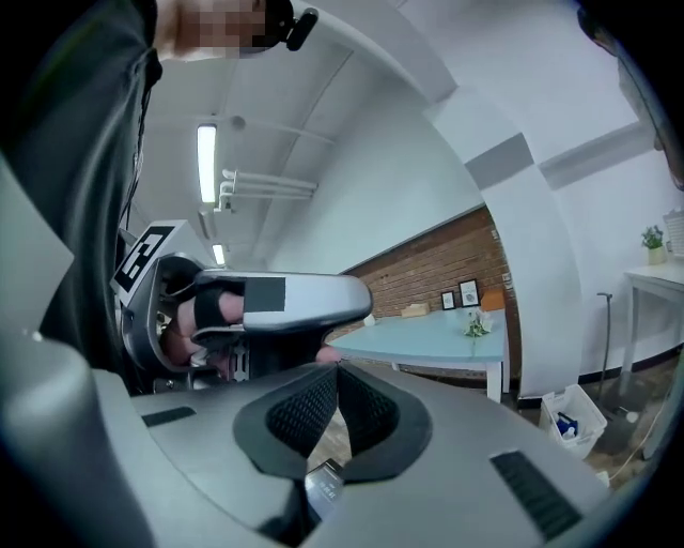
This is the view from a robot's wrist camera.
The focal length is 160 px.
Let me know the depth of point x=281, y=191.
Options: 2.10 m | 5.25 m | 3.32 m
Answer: 2.10 m
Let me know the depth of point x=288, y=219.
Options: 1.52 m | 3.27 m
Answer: 3.27 m
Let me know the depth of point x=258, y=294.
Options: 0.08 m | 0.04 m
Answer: 0.08 m
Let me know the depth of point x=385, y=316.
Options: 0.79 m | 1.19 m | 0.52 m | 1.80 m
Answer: 1.80 m
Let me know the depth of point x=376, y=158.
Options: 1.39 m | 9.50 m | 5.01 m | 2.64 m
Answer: 1.39 m
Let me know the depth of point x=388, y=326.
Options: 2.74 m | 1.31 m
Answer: 1.31 m
